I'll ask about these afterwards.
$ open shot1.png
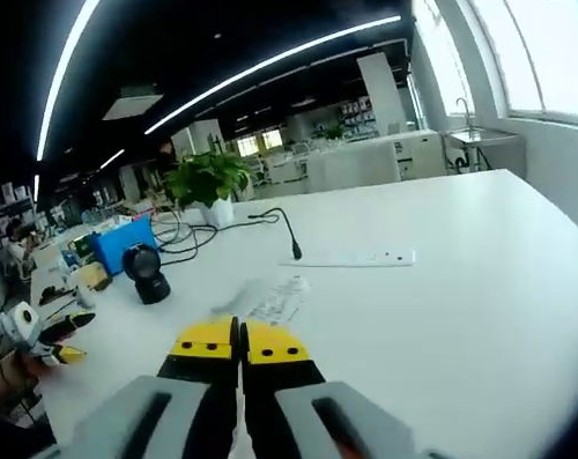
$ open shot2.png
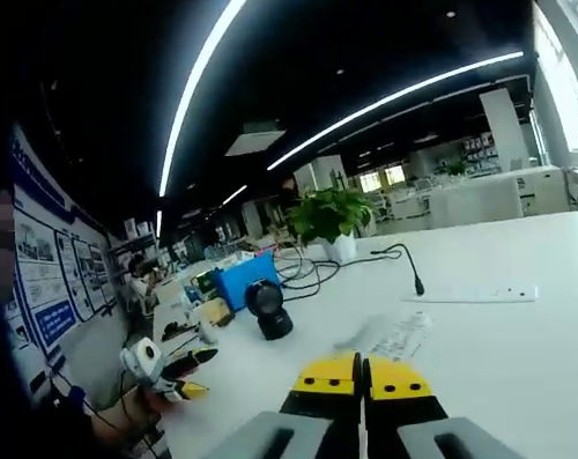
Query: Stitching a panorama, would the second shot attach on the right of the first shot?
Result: no
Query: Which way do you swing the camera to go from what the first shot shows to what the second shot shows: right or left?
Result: left
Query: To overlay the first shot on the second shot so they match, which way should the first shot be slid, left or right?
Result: right
